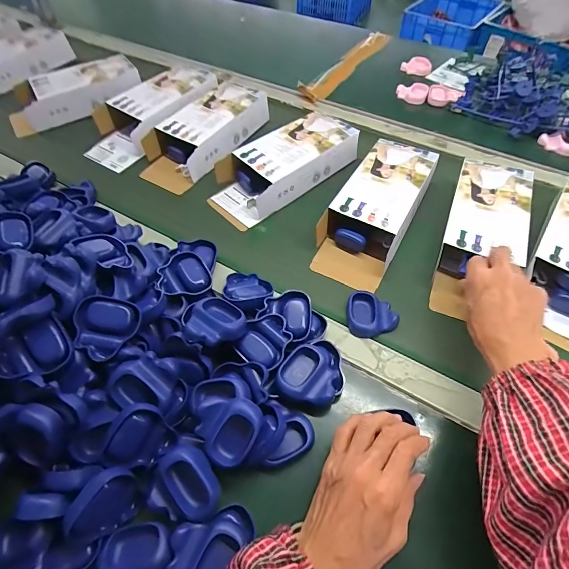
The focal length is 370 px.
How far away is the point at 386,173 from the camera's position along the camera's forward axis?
526mm

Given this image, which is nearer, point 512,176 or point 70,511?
point 70,511

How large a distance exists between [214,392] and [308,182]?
0.352 m

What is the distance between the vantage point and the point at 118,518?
12.93 inches

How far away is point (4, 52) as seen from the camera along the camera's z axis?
0.673 metres

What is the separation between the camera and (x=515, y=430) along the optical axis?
0.282 m

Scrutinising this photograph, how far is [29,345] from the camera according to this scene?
0.340m

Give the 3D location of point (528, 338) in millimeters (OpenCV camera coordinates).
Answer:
(215, 48, 324)

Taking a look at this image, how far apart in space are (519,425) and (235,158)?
47.8 centimetres

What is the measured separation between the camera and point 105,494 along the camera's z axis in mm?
304

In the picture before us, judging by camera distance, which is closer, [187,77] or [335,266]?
[335,266]

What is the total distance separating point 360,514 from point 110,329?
0.283 metres

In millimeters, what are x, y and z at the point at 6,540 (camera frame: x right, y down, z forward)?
(-245, 225, 323)

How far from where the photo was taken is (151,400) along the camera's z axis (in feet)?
1.212

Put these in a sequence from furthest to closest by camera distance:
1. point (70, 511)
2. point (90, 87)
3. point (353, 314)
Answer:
point (90, 87) → point (353, 314) → point (70, 511)

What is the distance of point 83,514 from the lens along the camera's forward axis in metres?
0.294

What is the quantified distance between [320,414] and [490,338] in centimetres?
18.7

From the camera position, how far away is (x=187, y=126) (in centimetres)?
58.6

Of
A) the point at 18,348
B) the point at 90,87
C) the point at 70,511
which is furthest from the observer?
the point at 90,87

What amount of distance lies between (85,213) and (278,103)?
415 millimetres

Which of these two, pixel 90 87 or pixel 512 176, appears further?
pixel 90 87

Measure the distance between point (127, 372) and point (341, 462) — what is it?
0.692ft

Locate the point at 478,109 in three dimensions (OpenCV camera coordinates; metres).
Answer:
(0.363, -0.327, 0.686)
